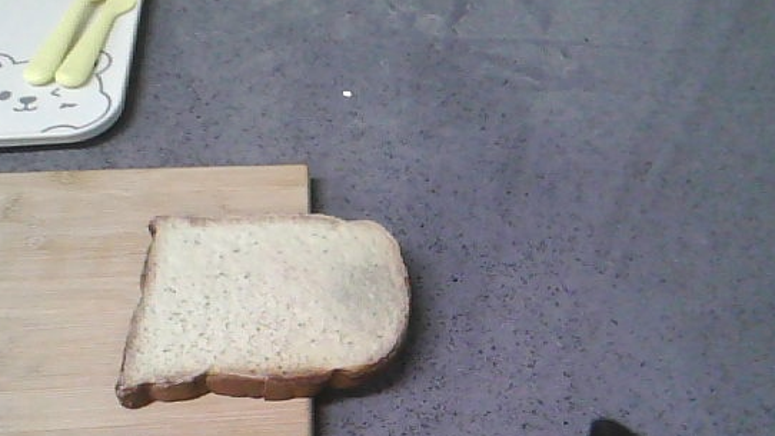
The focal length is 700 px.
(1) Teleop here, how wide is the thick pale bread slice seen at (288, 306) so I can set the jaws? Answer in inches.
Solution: Maybe 5 in.
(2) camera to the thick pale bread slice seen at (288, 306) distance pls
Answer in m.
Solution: The camera is 0.35 m from the thick pale bread slice seen at (288, 306).
